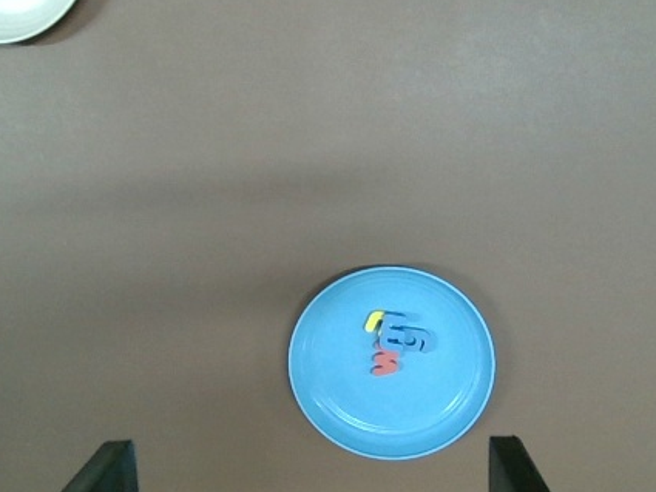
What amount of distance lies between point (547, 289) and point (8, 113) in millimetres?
548

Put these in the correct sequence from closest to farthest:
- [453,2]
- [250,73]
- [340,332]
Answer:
[453,2] < [250,73] < [340,332]

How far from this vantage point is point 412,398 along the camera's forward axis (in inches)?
23.54

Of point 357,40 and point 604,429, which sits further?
point 604,429

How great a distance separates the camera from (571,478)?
598mm

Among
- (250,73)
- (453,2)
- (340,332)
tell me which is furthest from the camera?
(340,332)

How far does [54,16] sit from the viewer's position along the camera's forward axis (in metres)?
0.543

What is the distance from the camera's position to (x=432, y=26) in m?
0.523

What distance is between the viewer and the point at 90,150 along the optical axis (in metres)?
0.587

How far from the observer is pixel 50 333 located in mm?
634

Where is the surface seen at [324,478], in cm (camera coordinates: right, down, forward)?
(-0.3, 24.4, 63.3)

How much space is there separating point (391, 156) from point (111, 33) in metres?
0.285

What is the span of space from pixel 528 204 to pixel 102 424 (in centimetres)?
49.5

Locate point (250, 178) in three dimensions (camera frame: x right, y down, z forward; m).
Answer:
(-0.073, -0.065, 0.575)

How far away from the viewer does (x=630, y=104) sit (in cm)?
51.6

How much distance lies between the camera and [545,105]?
0.526 metres

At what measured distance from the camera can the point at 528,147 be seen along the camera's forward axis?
53.6 centimetres

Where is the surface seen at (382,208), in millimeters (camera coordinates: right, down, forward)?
(52, -35, 566)

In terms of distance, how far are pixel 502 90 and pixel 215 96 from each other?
0.265 metres

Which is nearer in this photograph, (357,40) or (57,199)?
(357,40)

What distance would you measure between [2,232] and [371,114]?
39.1 centimetres

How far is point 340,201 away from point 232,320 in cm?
16.4

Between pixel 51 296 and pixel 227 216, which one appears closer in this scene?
pixel 227 216
